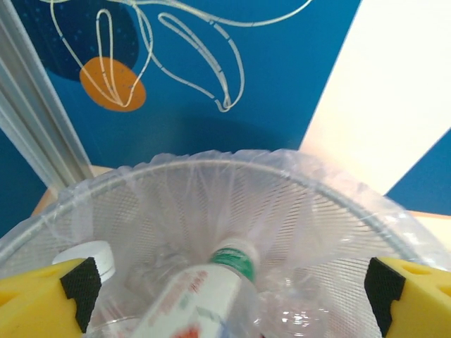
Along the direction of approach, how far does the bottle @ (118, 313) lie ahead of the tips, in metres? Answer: about 0.084 metres
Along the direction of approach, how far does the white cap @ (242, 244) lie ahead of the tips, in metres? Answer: about 0.109 metres
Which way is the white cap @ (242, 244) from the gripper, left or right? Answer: right
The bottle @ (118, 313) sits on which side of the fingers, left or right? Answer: left
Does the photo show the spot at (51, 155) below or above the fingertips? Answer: above
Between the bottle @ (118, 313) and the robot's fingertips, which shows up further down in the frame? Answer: the bottle @ (118, 313)
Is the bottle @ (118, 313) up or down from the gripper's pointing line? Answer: down
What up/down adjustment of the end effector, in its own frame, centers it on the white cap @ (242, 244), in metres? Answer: down by 0.083 metres
